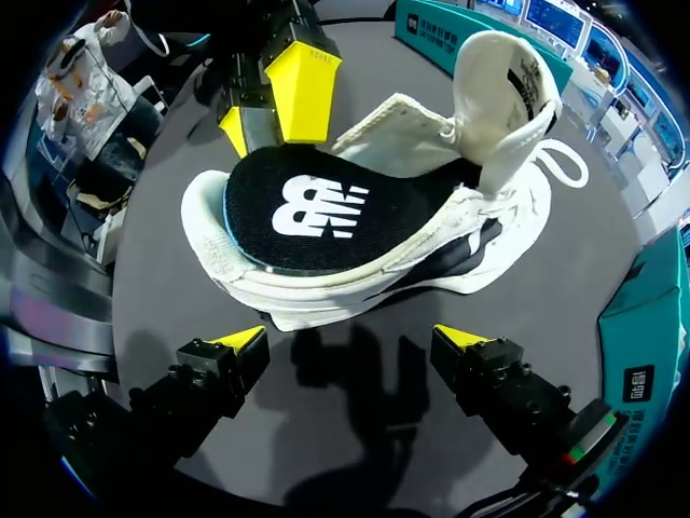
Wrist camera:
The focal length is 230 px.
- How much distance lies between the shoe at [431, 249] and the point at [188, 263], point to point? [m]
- 0.228 m.
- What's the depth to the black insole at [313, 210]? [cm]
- 9.9 cm.
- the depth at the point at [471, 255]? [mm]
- 124 mm.
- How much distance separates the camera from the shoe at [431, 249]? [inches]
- 3.6 in.
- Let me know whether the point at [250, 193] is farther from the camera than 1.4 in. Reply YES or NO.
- YES.
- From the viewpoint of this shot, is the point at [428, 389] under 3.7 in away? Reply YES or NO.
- NO.
